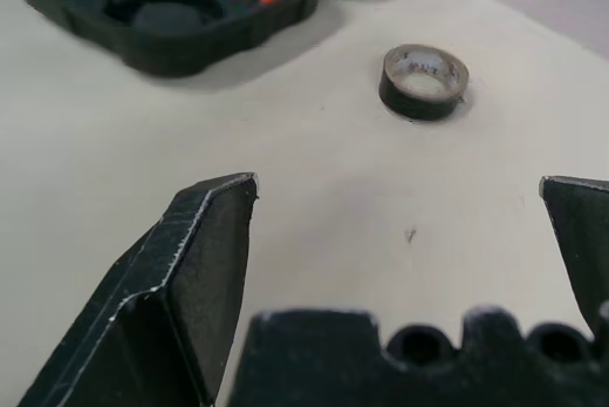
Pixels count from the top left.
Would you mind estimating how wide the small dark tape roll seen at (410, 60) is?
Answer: about 0.05 metres
